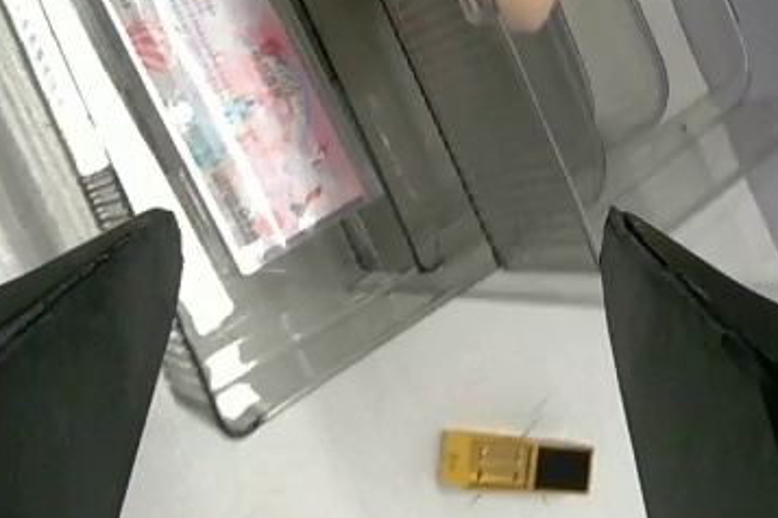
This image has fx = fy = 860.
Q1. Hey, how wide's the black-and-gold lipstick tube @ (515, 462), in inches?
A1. 1.0 inches.

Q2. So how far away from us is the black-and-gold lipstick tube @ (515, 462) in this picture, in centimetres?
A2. 39.1 centimetres.

